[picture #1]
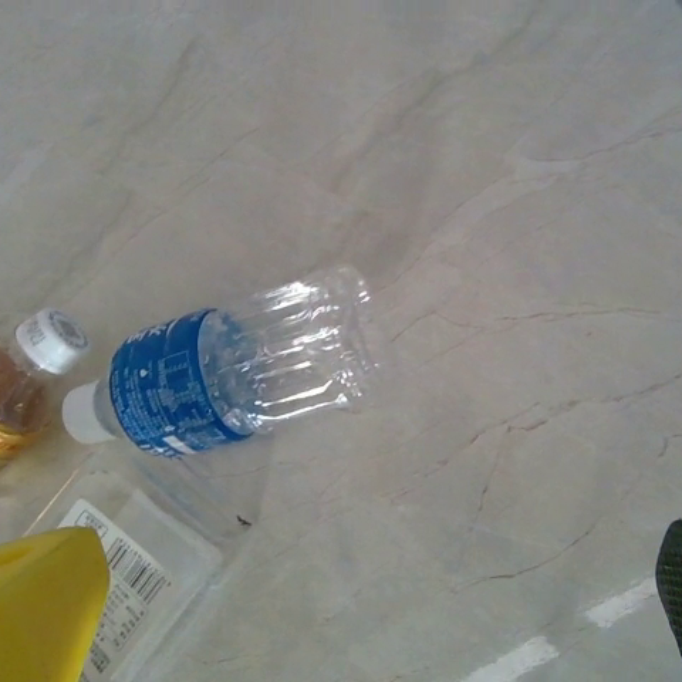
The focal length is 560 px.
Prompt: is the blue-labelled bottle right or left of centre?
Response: left

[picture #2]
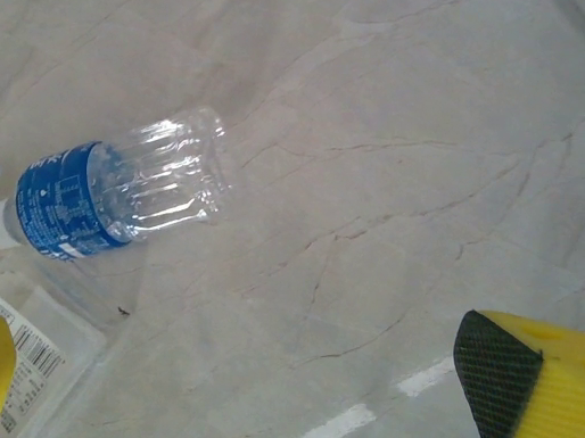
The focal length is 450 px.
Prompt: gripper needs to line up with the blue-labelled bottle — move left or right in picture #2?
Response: left

